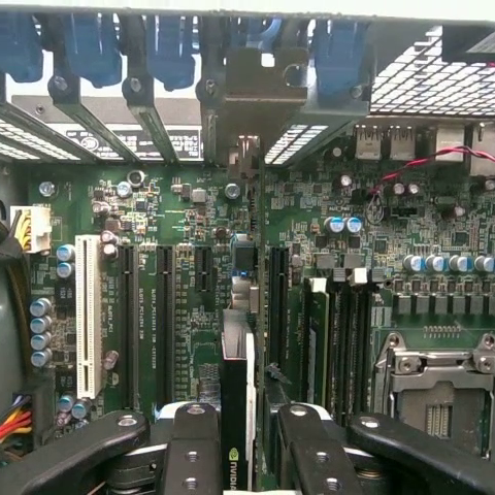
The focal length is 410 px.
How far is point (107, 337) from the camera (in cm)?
22.4
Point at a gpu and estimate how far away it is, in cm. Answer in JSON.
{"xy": [234, 387], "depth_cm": 12.0}
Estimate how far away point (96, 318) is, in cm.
21.5
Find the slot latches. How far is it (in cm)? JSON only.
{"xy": [98, 46], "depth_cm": 9.6}
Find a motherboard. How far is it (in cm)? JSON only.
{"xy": [201, 258], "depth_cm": 21.8}
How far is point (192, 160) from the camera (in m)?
0.214
